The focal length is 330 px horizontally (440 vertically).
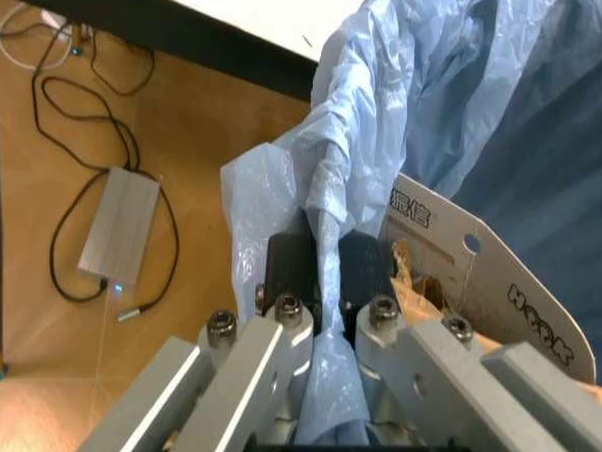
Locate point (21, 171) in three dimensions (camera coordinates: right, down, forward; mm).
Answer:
(-711, -103, 811)

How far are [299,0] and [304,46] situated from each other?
0.046 meters

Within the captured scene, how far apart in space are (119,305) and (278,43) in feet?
2.441

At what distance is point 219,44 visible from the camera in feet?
0.794

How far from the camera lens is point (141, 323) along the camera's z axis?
0.808 m

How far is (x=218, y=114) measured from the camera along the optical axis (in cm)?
121.6

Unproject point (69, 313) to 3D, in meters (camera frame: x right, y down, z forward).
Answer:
(-0.535, 0.151, 0.743)

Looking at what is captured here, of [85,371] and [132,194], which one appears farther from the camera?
[132,194]

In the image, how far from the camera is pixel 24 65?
0.923 m

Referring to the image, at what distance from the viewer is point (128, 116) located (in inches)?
40.37

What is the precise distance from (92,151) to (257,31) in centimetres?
88.7

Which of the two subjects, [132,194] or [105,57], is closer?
[132,194]

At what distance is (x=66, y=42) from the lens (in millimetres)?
1014

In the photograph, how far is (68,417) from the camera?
2.200 ft

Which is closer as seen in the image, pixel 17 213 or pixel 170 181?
pixel 17 213

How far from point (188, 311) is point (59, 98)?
0.605 meters

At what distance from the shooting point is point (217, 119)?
120.1 cm

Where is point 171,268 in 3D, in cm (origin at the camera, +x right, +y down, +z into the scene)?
(-35.5, 8.7, 90.1)

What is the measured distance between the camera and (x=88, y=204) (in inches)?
33.83

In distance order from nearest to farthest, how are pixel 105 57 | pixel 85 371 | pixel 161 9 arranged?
pixel 161 9 → pixel 85 371 → pixel 105 57

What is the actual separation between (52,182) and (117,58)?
42.3 centimetres

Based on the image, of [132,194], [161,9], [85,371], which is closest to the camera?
[161,9]
